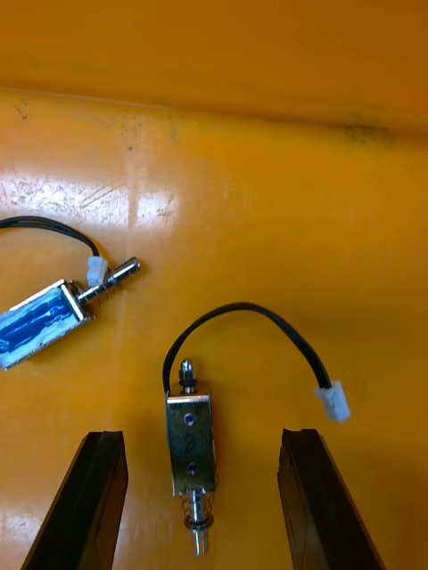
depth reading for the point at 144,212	12.1 centimeters
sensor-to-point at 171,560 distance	12.2 centimeters
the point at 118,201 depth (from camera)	12.0 centimeters
